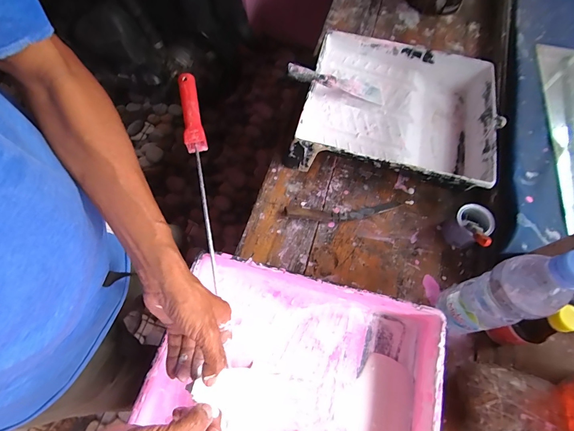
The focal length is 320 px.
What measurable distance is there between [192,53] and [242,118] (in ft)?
1.250

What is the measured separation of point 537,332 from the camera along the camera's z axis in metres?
0.414

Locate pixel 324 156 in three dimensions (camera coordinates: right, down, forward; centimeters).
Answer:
(7.4, -11.5, 62.2)

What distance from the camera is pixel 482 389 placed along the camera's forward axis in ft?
1.324

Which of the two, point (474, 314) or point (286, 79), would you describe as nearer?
point (474, 314)

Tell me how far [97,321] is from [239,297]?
18.5cm

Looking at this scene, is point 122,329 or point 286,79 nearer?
point 122,329

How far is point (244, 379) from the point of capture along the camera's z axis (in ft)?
1.398

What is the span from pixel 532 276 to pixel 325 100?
459mm

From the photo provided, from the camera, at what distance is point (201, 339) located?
0.957 feet

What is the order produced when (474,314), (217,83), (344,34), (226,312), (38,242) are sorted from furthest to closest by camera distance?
(217,83) → (344,34) → (474,314) → (226,312) → (38,242)

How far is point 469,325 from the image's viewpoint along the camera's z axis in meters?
0.431

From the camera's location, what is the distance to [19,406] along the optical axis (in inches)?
14.12

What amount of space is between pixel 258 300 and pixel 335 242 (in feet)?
0.545

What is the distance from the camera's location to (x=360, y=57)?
0.680 meters

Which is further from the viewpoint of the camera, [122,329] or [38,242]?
[122,329]

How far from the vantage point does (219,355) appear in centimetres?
29.5

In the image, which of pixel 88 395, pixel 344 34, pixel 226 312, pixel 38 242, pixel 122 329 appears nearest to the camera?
pixel 38 242

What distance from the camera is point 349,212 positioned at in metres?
0.566

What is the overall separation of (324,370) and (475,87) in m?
0.635

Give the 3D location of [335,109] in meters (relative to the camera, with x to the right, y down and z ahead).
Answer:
(0.096, -0.208, 0.625)

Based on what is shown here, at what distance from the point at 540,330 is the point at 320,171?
40.3 centimetres

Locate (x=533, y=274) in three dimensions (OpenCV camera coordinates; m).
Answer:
(0.255, 0.061, 0.328)
